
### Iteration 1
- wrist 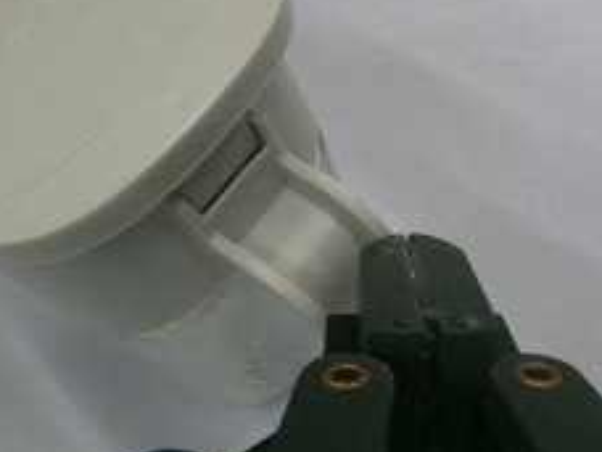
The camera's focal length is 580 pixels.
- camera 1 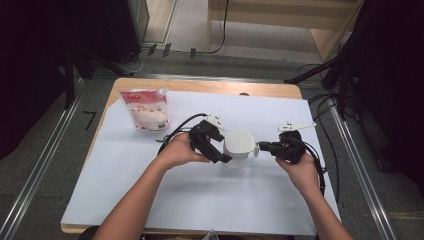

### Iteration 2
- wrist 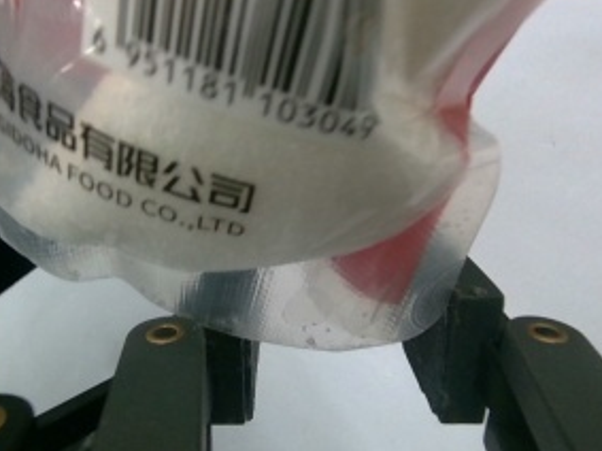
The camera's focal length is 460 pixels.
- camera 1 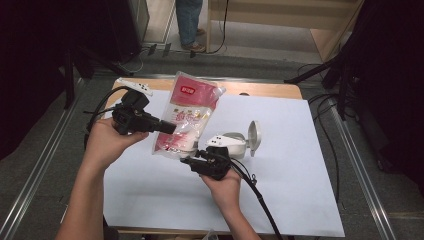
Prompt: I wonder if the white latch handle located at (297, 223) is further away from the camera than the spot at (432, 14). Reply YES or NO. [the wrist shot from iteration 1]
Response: NO.

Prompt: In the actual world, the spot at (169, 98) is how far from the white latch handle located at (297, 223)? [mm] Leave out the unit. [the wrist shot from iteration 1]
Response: 29

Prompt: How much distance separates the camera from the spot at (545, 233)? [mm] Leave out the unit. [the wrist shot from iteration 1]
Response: 179

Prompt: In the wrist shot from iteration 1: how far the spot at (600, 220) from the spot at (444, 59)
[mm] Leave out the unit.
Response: 95

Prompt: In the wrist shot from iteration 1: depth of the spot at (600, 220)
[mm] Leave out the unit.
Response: 175

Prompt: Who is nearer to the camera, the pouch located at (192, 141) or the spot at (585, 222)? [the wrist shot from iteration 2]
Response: pouch located at (192, 141)

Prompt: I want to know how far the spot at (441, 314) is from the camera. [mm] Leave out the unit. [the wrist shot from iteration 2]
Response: 77

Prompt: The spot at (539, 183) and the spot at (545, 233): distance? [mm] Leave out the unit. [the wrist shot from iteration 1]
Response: 20

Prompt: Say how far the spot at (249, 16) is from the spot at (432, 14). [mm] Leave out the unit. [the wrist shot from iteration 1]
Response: 174

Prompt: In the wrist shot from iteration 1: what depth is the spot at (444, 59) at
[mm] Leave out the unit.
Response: 232

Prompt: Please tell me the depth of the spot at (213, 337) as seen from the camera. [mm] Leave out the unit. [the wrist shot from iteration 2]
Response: 75

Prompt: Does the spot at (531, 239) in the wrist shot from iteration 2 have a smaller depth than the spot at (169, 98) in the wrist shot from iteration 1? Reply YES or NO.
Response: NO.

